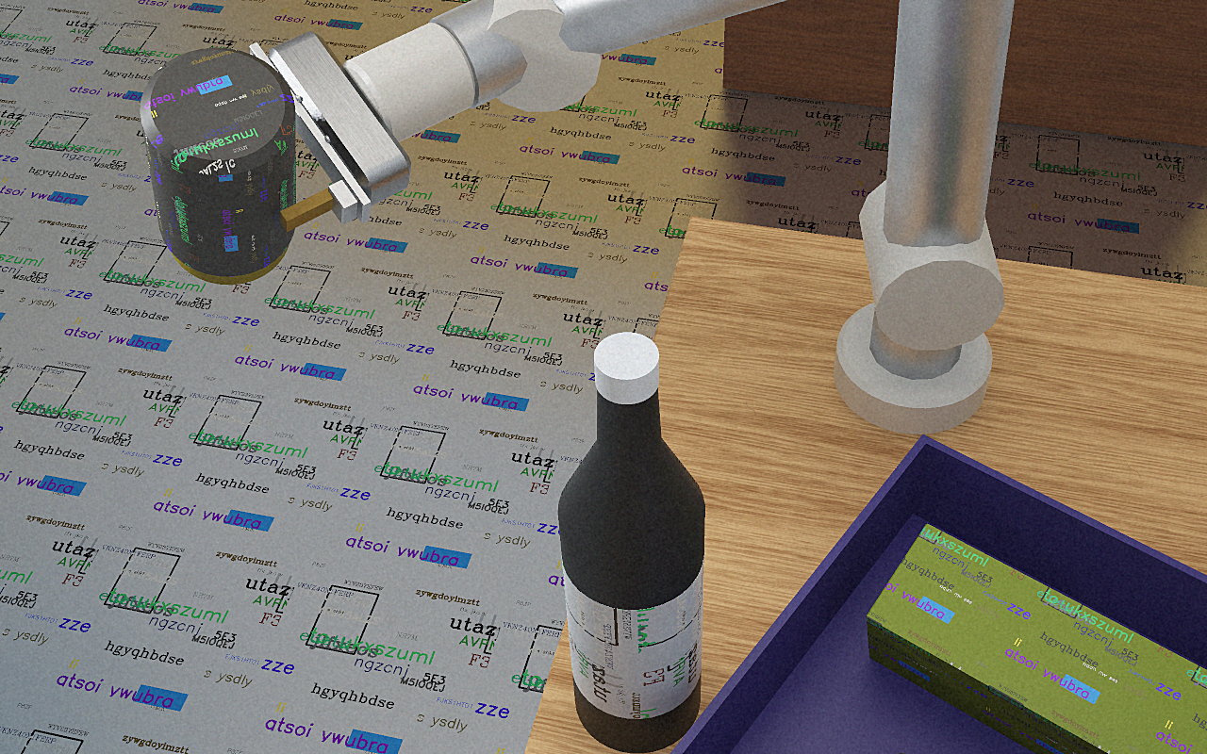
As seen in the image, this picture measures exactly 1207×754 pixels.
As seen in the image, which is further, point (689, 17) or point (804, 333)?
point (804, 333)

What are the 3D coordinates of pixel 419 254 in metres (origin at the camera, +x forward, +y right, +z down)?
(2.418, -0.291, -0.194)

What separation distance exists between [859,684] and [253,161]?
1.544 ft

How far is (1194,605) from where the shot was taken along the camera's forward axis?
89.5 centimetres

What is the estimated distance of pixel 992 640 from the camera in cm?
86.0

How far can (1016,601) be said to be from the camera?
2.852 feet

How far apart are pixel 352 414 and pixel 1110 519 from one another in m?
1.378

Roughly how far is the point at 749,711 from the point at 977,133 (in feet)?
1.187

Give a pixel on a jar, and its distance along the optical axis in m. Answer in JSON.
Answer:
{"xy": [221, 162], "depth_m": 0.856}

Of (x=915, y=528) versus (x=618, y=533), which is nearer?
(x=618, y=533)

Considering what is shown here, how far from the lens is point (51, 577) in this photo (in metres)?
2.017

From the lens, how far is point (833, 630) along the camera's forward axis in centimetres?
94.9

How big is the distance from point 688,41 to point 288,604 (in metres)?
1.331

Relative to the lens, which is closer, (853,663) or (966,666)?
(966,666)

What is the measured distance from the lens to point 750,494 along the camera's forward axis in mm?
1027

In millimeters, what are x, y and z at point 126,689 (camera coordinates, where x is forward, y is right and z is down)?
(1898, -591, 388)

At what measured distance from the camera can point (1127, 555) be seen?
35.59 inches

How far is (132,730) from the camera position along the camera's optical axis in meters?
1.858
